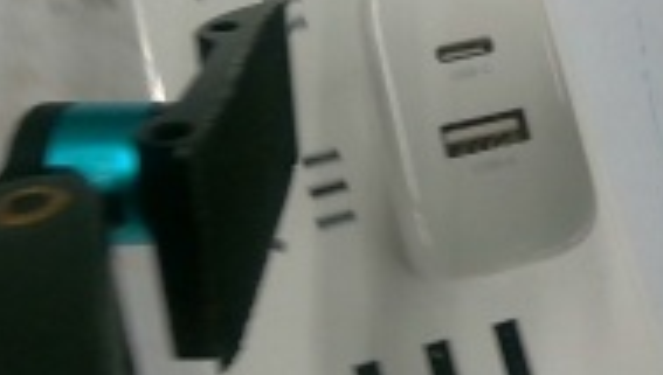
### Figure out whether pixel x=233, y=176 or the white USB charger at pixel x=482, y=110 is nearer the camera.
Pixel x=233, y=176.

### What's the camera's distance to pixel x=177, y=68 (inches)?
About 6.4 inches.

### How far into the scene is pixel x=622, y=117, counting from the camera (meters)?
About 0.184 meters.

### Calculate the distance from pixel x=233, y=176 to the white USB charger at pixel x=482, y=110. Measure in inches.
About 3.2 inches.

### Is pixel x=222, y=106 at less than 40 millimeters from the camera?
No.

